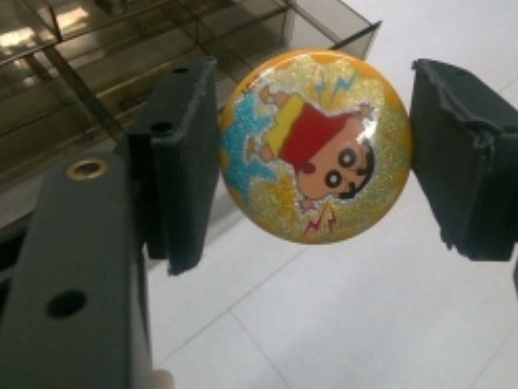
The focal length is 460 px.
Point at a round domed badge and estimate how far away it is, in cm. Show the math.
Pixel: (316, 147)
Opposite edges: (315, 51), (315, 243)
Apparent size = 243 - 51 = 192 px
Physical size ~ 4.1 cm
Depth = focal length * physical size / apparent size = 460 * 4.1 / 192 = 9.8 cm
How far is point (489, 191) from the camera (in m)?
0.080
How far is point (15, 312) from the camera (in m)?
0.050
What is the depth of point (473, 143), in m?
0.081
